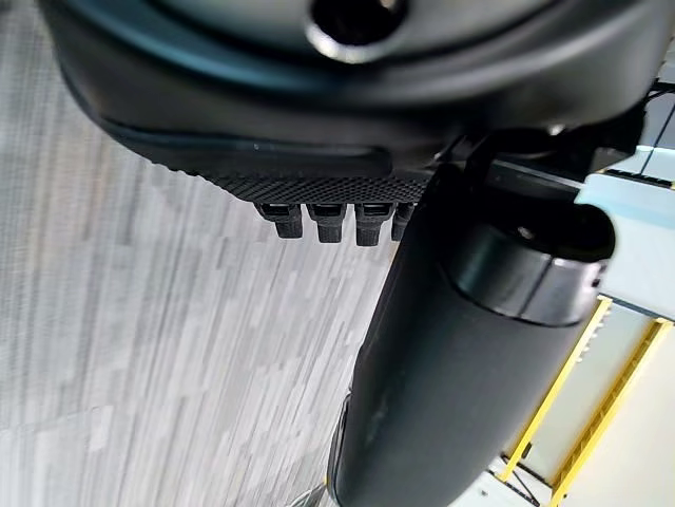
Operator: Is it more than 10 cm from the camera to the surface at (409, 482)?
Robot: Nope.
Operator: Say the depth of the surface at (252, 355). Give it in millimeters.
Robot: Close to 1095 mm.
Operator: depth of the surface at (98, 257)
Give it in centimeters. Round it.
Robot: Somewhere near 61 cm.
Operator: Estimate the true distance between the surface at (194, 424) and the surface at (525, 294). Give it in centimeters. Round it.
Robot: Just about 121 cm.
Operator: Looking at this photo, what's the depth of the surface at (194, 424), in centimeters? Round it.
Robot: The camera is 102 cm from the surface at (194, 424).
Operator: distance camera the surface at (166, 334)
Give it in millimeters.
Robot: That's 801 mm.
